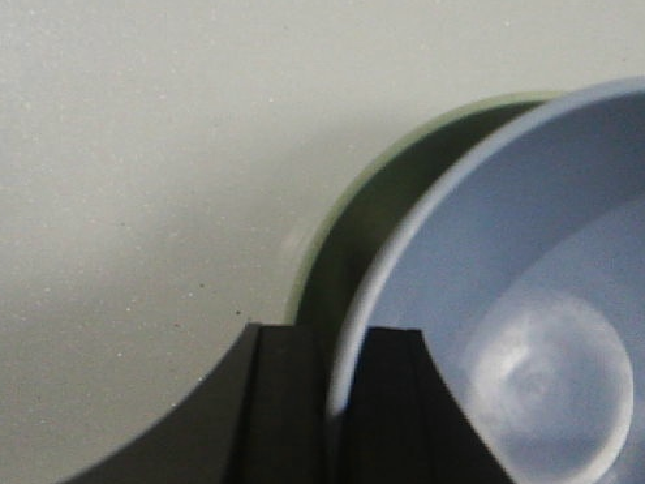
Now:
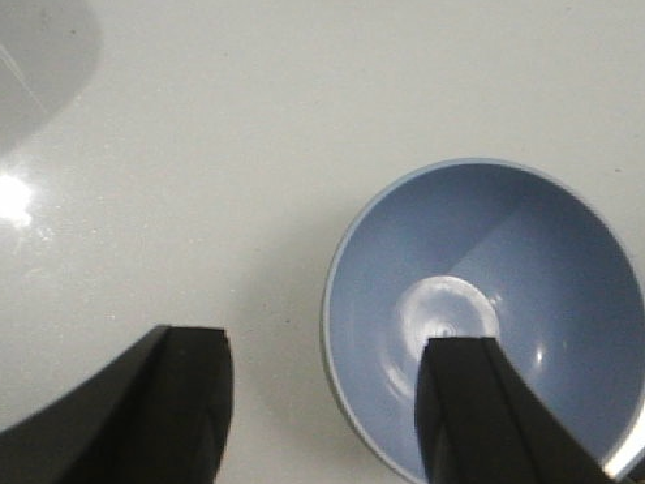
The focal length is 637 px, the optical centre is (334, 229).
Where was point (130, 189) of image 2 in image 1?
out of view
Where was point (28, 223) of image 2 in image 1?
out of view
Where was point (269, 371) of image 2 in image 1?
hidden
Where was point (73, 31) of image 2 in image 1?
out of view
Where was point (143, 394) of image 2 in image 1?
on the gripper
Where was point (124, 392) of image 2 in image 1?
on the gripper
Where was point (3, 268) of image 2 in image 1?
out of view
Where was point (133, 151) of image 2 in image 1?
out of view
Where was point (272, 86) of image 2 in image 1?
out of view
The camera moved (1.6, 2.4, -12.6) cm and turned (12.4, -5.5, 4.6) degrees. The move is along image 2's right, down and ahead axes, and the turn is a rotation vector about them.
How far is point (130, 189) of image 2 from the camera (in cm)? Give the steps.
In image 1: out of view, so can't triangulate
Estimated depth ≈ 32.9 cm
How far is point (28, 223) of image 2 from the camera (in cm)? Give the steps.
In image 1: out of view, so can't triangulate
Estimated depth ≈ 32.2 cm
